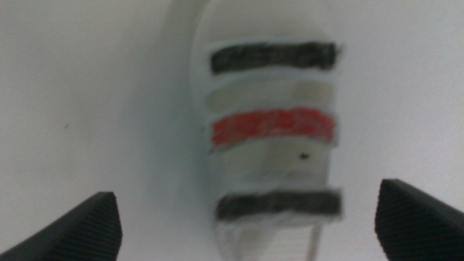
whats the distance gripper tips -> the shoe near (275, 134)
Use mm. Right now, the shoe near (275, 134) is 34 mm from the gripper tips.
